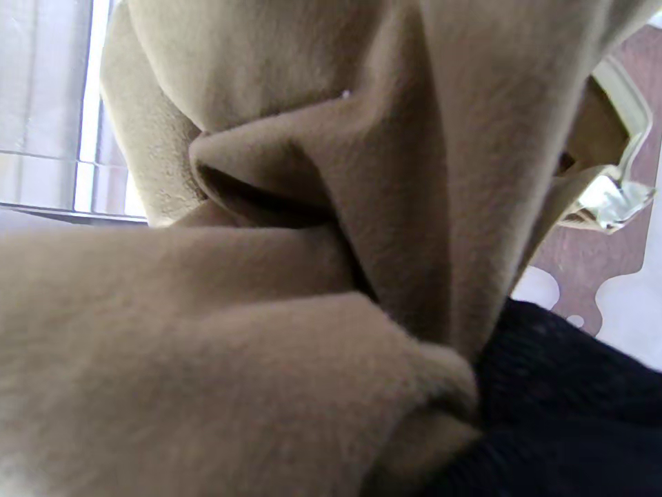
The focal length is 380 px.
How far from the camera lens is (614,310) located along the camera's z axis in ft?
1.173

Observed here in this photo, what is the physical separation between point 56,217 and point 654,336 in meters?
0.545

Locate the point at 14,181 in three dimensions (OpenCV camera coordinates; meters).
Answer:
(-0.213, -0.045, 0.262)

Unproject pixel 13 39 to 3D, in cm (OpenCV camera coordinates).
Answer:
(-21.1, -13.9, 25.9)

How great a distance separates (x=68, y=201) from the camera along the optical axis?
26.7cm

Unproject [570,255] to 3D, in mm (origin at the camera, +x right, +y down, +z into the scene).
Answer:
(225, 7, 342)

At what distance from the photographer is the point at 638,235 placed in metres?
0.358

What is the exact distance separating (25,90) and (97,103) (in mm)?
44

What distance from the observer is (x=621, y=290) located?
1.176ft

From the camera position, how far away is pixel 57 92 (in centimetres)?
26.6

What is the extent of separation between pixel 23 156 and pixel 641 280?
539mm

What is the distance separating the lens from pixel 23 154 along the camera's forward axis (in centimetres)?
26.3

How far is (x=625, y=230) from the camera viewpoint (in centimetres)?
35.4

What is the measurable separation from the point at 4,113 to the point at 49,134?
30mm

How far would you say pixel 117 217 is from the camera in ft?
0.896

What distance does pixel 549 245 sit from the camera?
33.6 cm
